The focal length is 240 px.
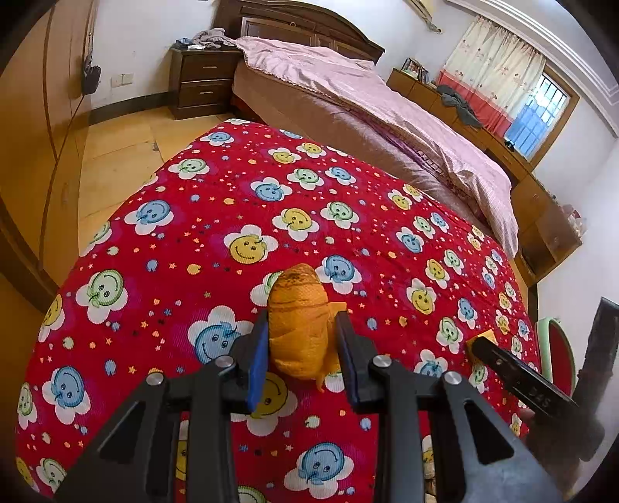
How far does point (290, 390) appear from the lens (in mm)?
124

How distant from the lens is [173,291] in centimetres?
13.4

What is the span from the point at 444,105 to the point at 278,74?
246.3 cm

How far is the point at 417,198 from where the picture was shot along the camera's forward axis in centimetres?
31.9

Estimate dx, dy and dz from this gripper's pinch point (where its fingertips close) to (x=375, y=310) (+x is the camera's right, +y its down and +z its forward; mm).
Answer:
(53, 7, 46)

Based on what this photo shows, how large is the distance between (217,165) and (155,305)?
0.157 meters

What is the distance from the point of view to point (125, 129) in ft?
3.496

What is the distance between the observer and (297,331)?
10.4 cm

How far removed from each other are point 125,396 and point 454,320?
275mm

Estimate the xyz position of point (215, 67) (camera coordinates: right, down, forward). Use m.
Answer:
(-0.594, -1.222, 1.097)

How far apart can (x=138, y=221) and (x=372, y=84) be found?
207.1cm

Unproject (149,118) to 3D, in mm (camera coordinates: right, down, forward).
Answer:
(-1104, -961, 1192)

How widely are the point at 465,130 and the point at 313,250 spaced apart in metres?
3.210

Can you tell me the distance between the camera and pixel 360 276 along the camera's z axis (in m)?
0.194

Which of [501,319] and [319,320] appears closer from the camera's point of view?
[319,320]

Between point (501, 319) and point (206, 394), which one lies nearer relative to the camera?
point (206, 394)

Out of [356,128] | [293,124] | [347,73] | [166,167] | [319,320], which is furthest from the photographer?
[347,73]

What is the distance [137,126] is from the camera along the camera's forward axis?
3.643 ft

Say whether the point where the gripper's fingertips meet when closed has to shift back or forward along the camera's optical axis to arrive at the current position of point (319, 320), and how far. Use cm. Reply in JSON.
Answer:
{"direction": "back", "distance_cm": 2.1}

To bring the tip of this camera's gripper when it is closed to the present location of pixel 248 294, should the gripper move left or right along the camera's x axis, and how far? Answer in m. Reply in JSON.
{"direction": "left", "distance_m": 0.038}

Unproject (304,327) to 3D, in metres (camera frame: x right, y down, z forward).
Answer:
(-0.001, 0.033, 0.105)

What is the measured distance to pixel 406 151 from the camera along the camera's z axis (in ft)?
2.590

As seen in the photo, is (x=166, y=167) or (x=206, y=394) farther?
(x=166, y=167)

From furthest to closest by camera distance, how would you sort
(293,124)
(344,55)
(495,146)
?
(495,146)
(344,55)
(293,124)

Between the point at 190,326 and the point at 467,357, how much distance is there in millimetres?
235

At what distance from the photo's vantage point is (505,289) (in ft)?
0.916

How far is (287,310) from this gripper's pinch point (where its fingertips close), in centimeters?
2.5
